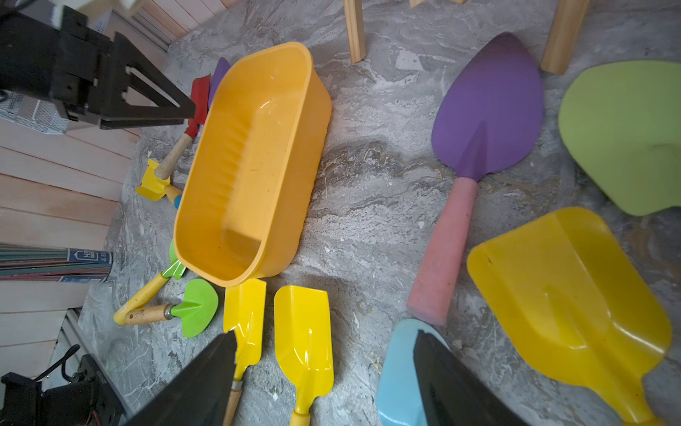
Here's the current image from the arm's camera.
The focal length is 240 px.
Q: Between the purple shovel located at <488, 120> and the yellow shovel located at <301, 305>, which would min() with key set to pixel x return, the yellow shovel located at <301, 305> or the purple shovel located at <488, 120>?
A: The yellow shovel
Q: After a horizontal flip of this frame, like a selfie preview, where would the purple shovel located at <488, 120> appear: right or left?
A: Left
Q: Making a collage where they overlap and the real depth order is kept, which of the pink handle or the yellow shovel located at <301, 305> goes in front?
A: The pink handle
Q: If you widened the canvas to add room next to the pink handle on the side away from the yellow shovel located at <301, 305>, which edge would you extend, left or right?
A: Right
